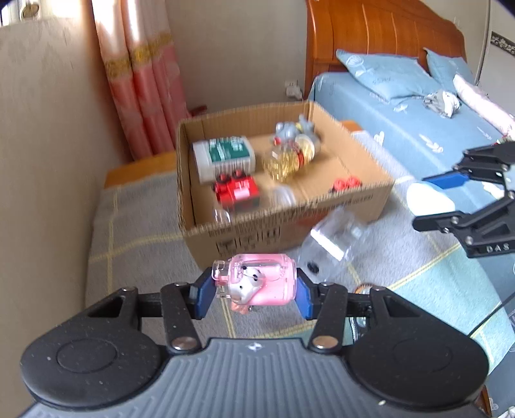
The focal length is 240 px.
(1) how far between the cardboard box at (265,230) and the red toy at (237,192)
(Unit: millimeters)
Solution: 72 mm
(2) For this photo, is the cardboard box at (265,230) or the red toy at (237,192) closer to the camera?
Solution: the cardboard box
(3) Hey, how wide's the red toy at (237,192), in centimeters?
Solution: 5.2 cm
